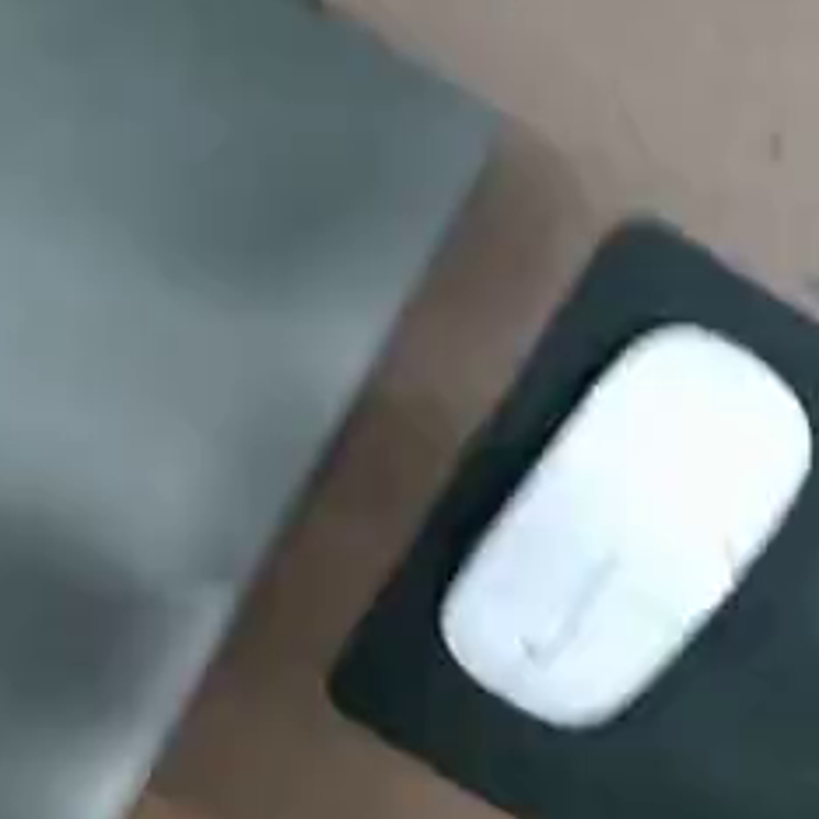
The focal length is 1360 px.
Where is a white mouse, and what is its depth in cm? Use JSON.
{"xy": [670, 477], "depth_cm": 33.6}
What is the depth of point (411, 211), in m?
0.32
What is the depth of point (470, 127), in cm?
31.7
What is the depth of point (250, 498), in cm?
31.4
